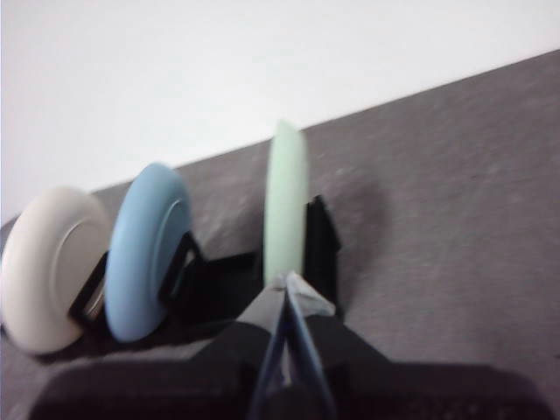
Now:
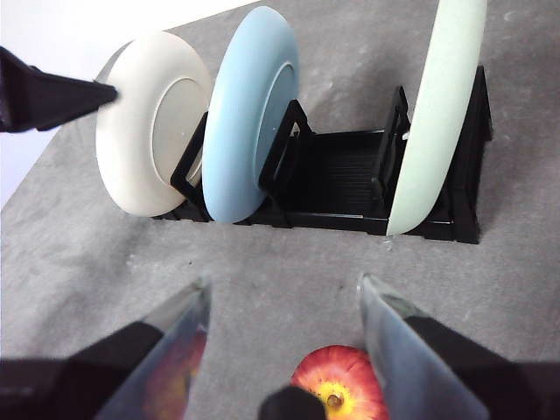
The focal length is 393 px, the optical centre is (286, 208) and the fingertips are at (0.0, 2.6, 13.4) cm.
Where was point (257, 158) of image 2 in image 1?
[155, 277]
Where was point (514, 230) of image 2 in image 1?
[365, 307]
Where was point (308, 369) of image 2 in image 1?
out of view
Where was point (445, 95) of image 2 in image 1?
[285, 197]
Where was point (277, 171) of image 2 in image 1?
[175, 290]
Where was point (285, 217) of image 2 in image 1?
[184, 333]
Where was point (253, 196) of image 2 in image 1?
[153, 313]
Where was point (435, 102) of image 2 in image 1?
[279, 201]
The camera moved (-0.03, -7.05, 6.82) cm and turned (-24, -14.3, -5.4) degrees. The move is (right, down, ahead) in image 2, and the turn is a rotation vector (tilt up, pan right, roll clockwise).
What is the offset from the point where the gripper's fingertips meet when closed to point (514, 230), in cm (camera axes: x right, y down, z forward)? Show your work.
Same point in image 1: (365, 307)
Lens distortion: small
Without the rotation = (365, 307) rotated by (24, 14.3, 5.4) degrees = (471, 153)
Shift in y = 153 − 230 = -77 px
Pixels from centre = 153 − 208 = -55 px
Depth = (focal length × move down − pixels from centre × move ahead) / shift = (393 × (-7.05) − (-55) × 6.82) / (-77) = (-2770.65 − (-375.1)) / (-77) = -2395.55 / (-77) = 31.1 cm
Right of the camera ≈ 17.8 cm
Down from the camera ≈ 1.7 cm
From the fingertips = (right, down, depth) − fingertips = (17.8, 1.7, 31.1) − (0.0, 2.6, 13.4) = (17.8, -0.9, 17.7) cm
If I closed now, would that point be between the fingertips? no
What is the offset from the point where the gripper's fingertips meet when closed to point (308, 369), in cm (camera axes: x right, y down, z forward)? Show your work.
Same point in image 1: out of view, so can't triangulate
Estimated depth ≈ 26.1 cm
Right of the camera = (x − centre x) × depth / focal length = (308 − 286) × 26.1 / 393 = 1.5 cm
Down from the camera = (y − centre y) × depth / focal length = (369 − 208) × 26.1 / 393 = 10.7 cm
From the fingertips = (right, down, depth) − fingertips = (1.5, 10.7, 26.1) − (0.0, 2.6, 13.4) = (1.5, 8.1, 12.7) cm
If I closed now, would that point be between the fingertips? no
